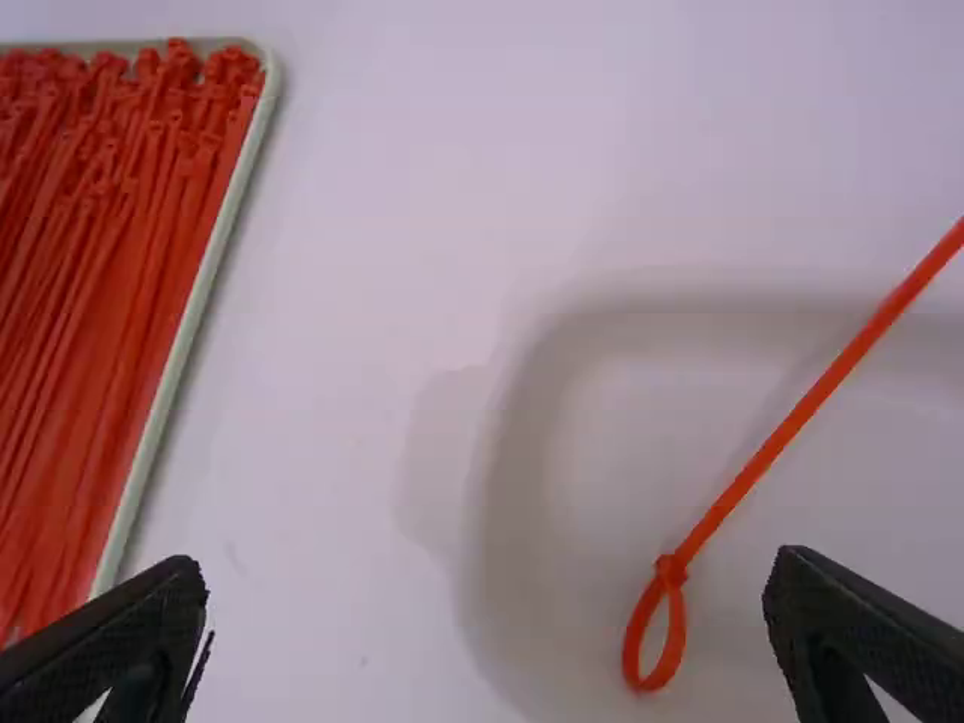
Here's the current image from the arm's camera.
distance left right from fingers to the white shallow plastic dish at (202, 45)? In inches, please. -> Left: 6.2in
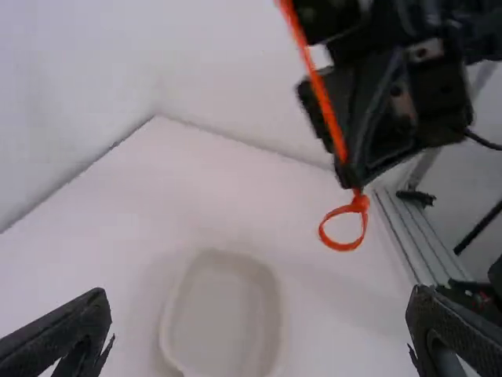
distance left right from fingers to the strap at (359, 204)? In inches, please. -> Right: 2.0in
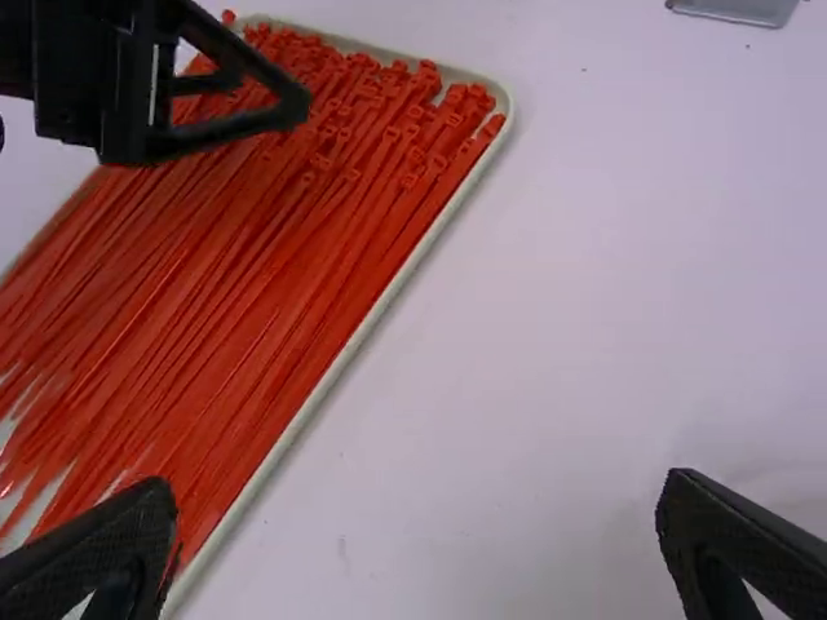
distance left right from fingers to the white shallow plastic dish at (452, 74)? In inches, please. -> Right: 0.8in
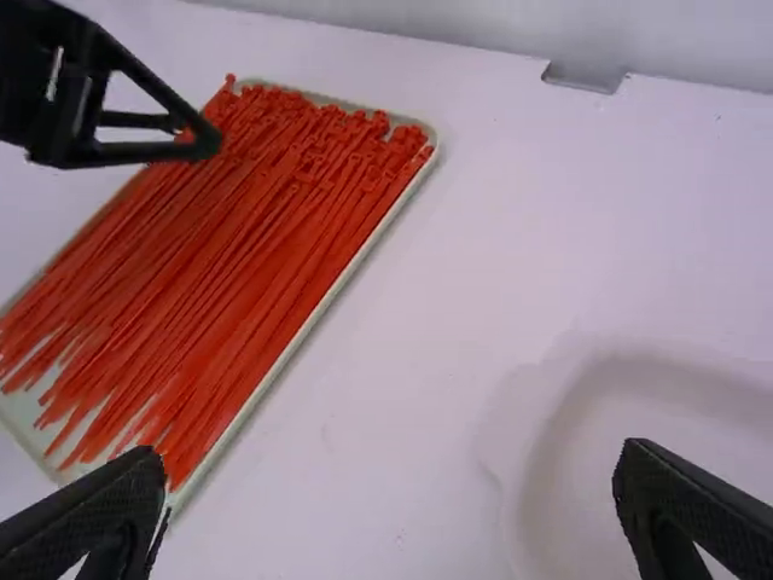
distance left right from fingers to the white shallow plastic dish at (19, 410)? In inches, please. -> Left: 11.0in
